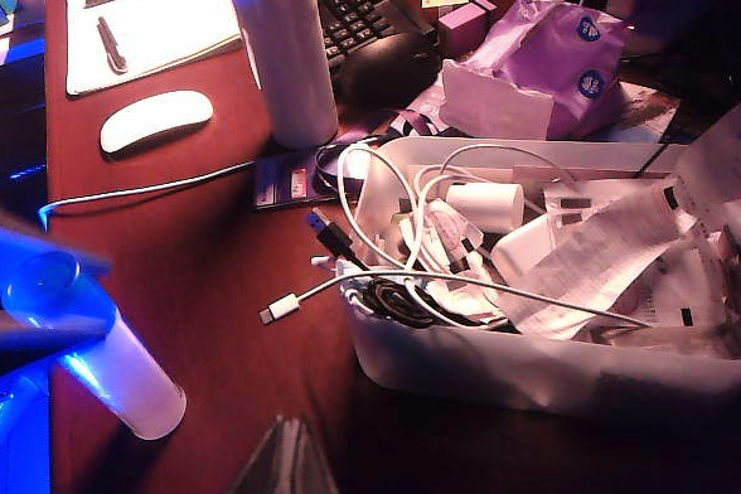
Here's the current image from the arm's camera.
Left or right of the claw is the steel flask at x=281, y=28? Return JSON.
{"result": "left"}
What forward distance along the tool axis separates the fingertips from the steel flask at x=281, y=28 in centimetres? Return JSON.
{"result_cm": 38.6}
